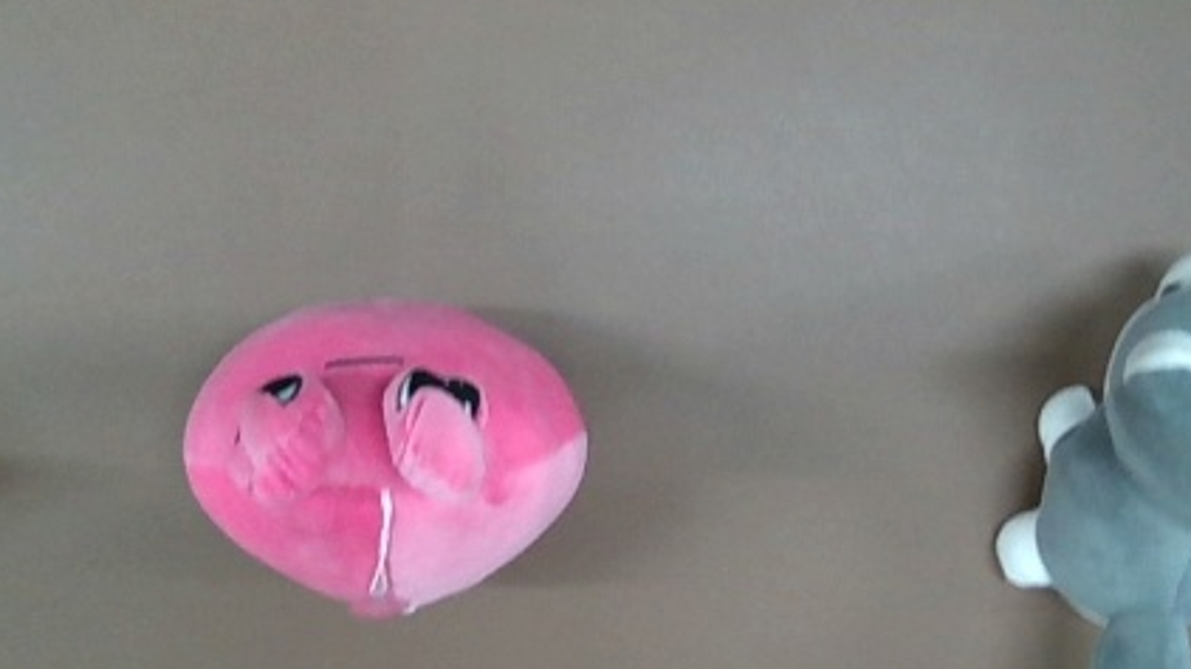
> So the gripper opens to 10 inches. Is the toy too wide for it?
No
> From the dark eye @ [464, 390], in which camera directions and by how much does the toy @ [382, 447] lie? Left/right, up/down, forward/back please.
Left 1.4 inches / down 0.9 inches / forward 0.3 inches
